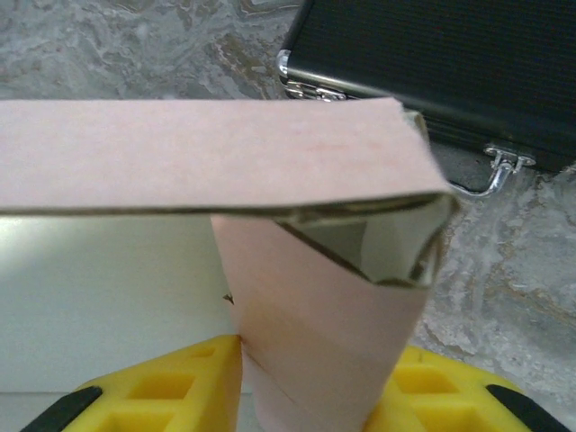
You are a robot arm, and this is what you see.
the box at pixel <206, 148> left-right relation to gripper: Left.
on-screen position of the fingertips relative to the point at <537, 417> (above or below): Above.
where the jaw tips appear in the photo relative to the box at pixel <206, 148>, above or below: Below.
